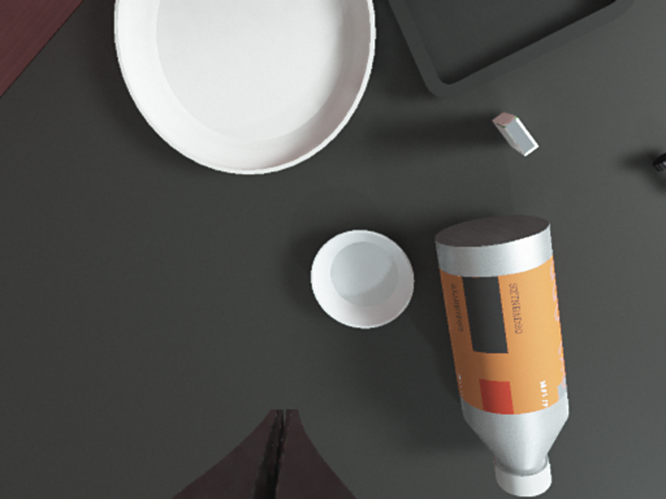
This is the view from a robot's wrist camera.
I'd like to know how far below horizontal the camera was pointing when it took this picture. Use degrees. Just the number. 70
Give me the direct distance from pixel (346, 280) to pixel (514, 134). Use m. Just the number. 0.130
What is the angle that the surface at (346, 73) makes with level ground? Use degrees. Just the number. 23
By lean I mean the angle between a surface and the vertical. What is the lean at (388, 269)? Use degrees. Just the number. 90
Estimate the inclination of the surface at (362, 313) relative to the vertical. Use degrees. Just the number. 41
